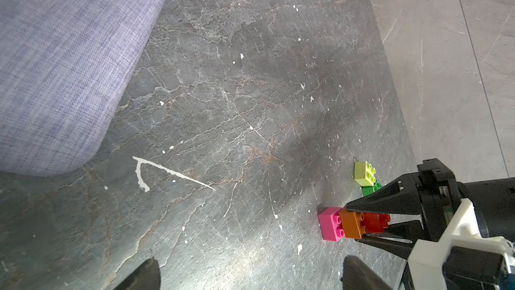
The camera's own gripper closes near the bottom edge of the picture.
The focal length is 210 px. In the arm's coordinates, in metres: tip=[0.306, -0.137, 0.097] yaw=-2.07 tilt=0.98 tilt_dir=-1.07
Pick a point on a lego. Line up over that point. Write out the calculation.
Lego: pixel (365, 171)
Spot straight below the gripper: (181, 252)
Offset right in the picture ≈ 0.301 m
Offset up in the picture ≈ 0.098 m
Picture right, in the arm's axes = (cos(yaw), sin(yaw)) = (cos(-2.07), sin(-2.07)) = (-0.479, -0.878)
Picture up, in the arm's axes = (-sin(yaw), cos(yaw)) = (0.878, -0.479)
Move = offset right × picture right + offset up × picture up = 0.301 × (-0.479, -0.878) + 0.098 × (0.878, -0.479) = (-0.058, -0.311) m
Target = tip + move = (0.306, -0.137) + (-0.058, -0.311) = (0.248, -0.448) m
Distance to move = √((-0.058)² + (-0.311)²) = 0.316 m
Lined up before moving (within 0.02 m)? 0.316 ≥ 0.02, so no
